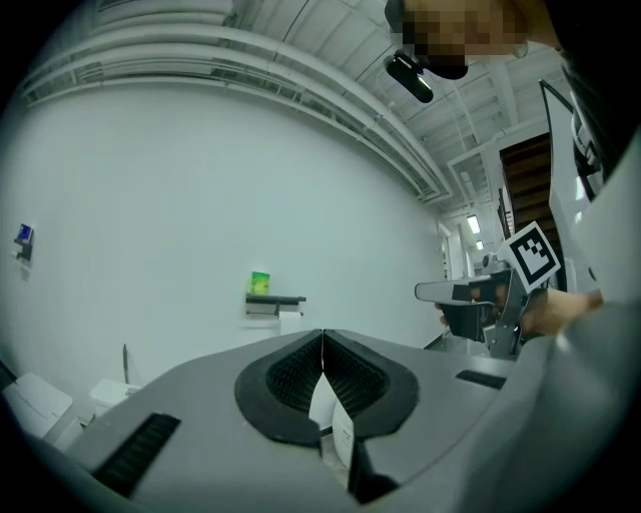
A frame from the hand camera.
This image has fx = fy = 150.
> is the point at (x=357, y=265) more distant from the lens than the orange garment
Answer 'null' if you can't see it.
null
> Give the pixel coordinates of the toilet paper holder. Answer 'null' if you can't see it.
(x=274, y=302)
> Tell me the distance from the camera to the point at (x=380, y=227). Measure in cm. Tell me briefly.
Roughly 136.6 cm.
> What's the depth to the small green pack (cm)? Tell me briefly. Answer 'null' if you can't see it.
Close to 66.3 cm.
